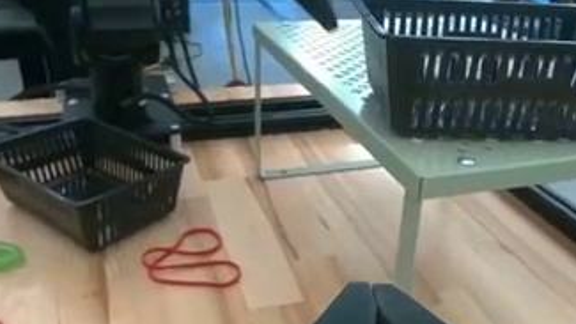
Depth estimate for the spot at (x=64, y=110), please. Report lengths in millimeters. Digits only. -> 687
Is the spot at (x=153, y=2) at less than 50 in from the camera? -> yes
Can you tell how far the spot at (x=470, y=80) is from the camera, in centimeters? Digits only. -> 27.3
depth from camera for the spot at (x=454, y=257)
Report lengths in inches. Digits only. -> 18.2
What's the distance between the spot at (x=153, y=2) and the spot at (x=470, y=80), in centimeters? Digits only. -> 39.4
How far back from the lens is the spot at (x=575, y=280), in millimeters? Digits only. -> 436
